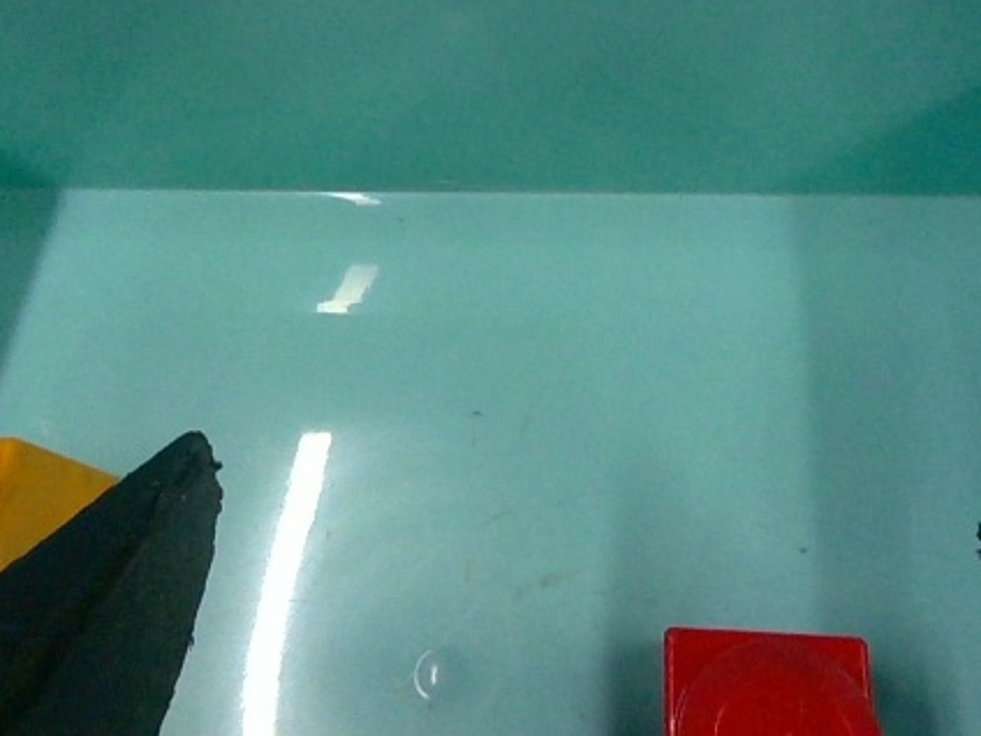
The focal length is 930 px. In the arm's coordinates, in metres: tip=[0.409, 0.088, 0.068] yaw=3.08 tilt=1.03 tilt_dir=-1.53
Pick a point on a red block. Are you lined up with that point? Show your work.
Red block: pixel (773, 707)
Going straight down, the gripper lands at: (646, 600)
Offset right in the image ≈ 0.018 m
Offset up in the image ≈ -0.021 m
Image right, in the arm's axes = (cos(yaw), sin(yaw)) = (cos(3.08), sin(3.08)) = (-0.998, 0.062)
Image up, in the arm's axes = (-sin(yaw), cos(yaw)) = (-0.062, -0.998)
Move = offset right * image right + offset up * image up = 0.018 * (-0.998, 0.062) + (-0.021) * (-0.062, -0.998) = (-0.017, 0.022) m
Target = tip + move = (0.409, 0.088) + (-0.017, 0.022) = (0.392, 0.110) m
Distance to move = sqrt((-0.017)^2 + 0.022^2) = 0.028 m
Lined up (within 0.02 m)? 0.028 >= 0.02, so no
